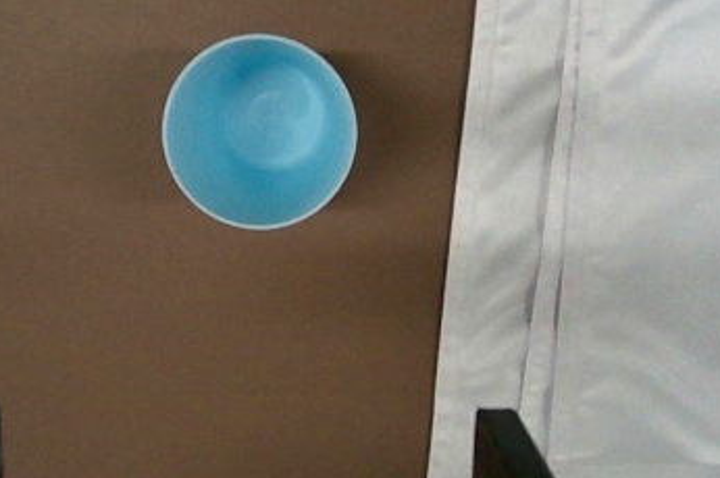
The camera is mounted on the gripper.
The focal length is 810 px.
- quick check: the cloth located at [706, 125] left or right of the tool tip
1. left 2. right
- 2.
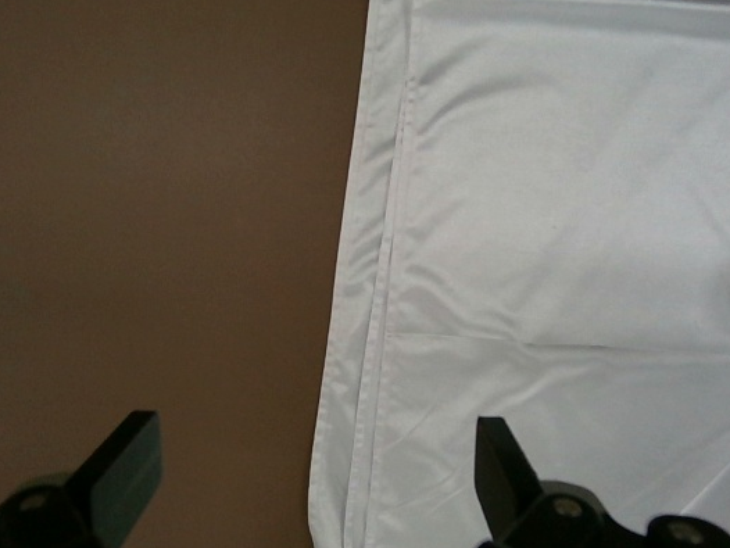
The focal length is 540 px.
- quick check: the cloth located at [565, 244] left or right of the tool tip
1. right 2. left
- 1.
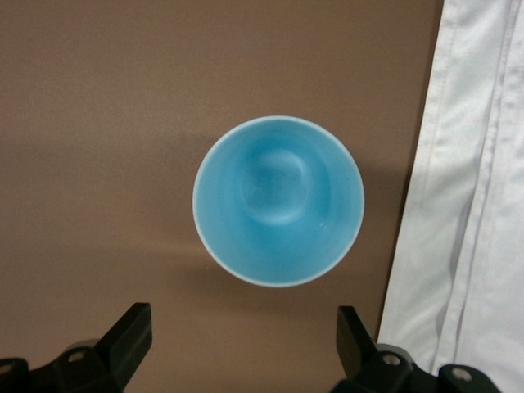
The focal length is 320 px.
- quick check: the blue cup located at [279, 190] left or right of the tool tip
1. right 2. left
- 1.
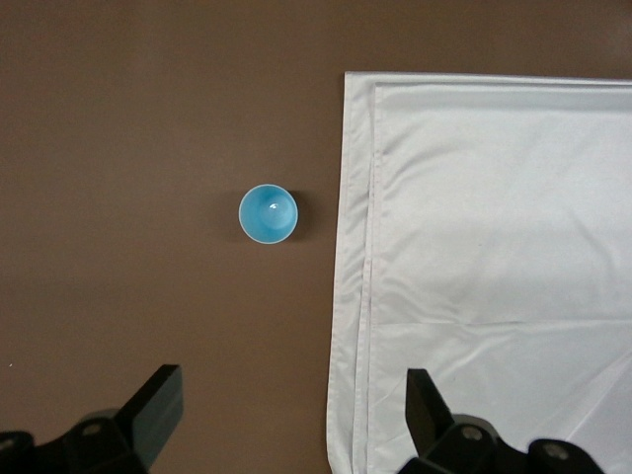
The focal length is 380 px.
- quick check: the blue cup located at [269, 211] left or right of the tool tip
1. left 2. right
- 1.
